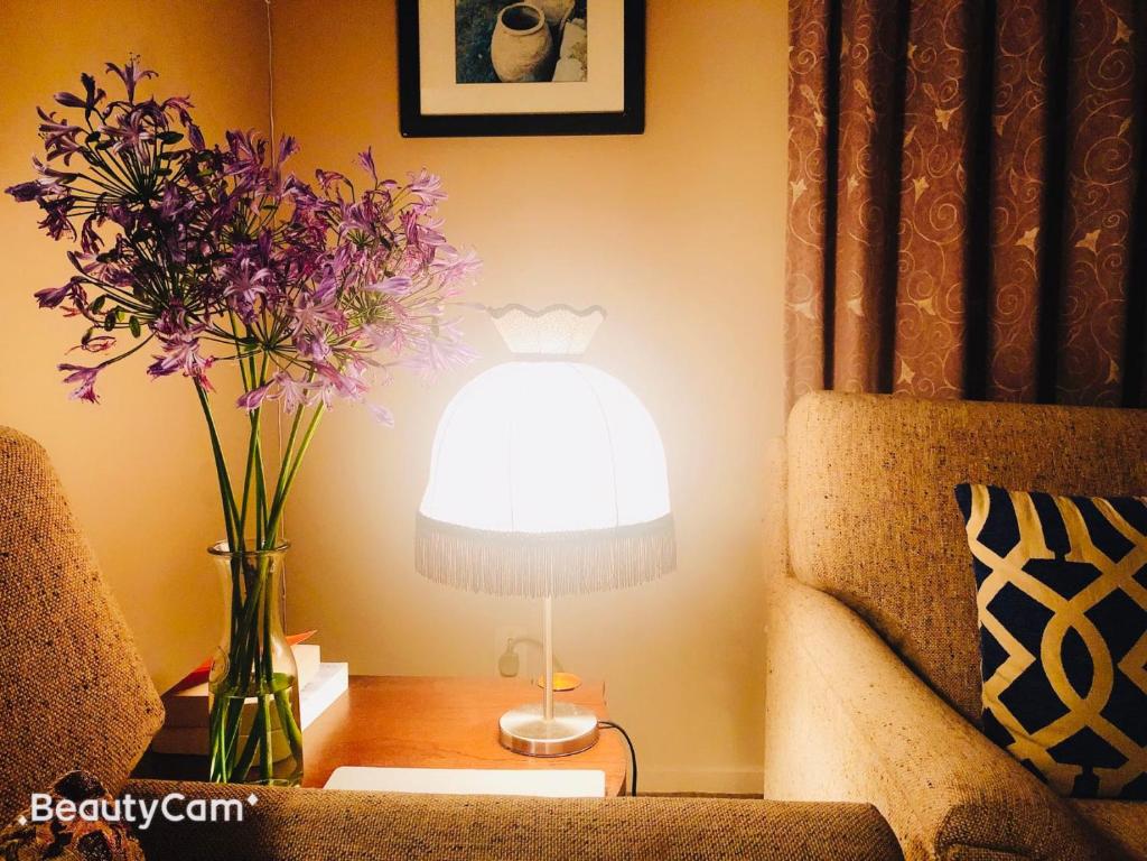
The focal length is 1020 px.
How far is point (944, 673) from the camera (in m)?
1.207
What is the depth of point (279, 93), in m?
1.689
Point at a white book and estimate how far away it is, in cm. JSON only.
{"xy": [471, 779], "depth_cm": 107.4}
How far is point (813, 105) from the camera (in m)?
1.529
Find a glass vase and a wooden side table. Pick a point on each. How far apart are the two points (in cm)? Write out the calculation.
Glass vase: at (253, 675), depth ≈ 94.1 cm
Wooden side table: at (423, 731), depth ≈ 119.6 cm
Offset across the image ≈ 17.5 cm
Depth offset = 119.6 − 94.1 = 25.5 cm
Distance = √(offset across the image² + depth offset²) = √(17.5² + 25.5²) = 30.9 cm
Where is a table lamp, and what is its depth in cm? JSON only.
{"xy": [544, 494], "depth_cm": 103.6}
